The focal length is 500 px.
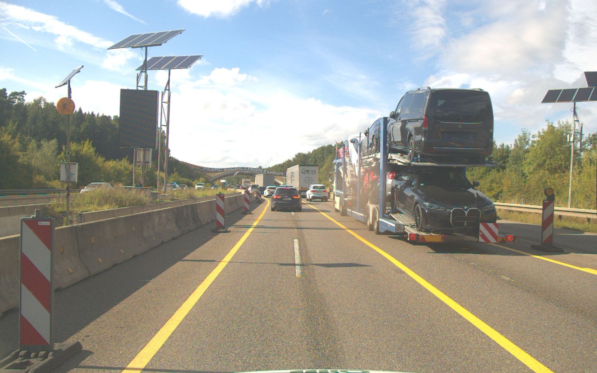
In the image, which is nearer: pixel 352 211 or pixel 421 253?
pixel 421 253

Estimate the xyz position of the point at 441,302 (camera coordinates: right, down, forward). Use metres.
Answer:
(1.86, 1.52, 6.74)

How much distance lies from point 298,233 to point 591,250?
819 cm

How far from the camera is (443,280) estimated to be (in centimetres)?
817

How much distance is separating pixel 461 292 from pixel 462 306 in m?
0.91

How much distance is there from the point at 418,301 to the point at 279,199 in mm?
22689

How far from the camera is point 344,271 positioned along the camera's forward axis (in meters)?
8.97

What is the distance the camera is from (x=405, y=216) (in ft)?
47.4

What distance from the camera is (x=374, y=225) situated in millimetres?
17073

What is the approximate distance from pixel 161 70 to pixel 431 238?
1564 centimetres

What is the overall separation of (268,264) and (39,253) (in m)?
5.75

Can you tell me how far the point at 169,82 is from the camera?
75.6 ft

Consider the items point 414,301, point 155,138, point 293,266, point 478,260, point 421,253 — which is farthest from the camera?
point 155,138

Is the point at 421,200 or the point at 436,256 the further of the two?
the point at 421,200

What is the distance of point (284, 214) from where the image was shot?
27041mm

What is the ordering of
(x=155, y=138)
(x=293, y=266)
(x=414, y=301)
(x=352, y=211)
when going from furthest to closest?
(x=352, y=211)
(x=155, y=138)
(x=293, y=266)
(x=414, y=301)

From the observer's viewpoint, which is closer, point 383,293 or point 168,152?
point 383,293

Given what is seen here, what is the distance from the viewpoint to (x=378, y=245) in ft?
42.8

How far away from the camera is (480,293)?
7250mm

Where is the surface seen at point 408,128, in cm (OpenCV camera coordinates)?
(310, -154, 1480)

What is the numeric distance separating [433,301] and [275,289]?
2.24m

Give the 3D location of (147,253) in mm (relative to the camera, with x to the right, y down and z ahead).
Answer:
(-3465, 1487, 11134)

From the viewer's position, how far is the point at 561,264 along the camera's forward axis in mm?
10204
